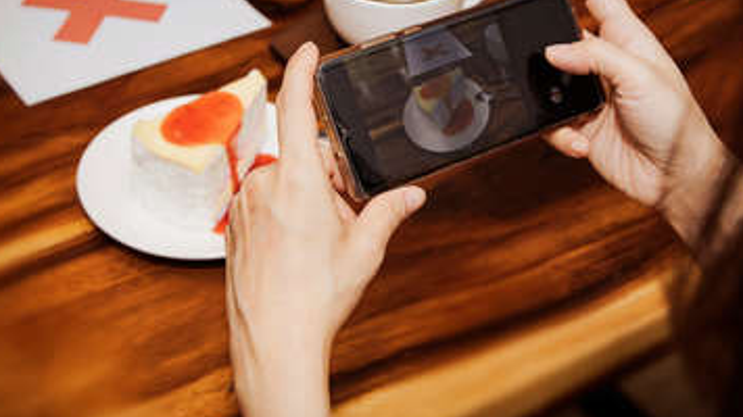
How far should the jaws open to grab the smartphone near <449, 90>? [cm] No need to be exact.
9
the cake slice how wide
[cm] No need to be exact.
8
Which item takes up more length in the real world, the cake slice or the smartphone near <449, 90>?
smartphone
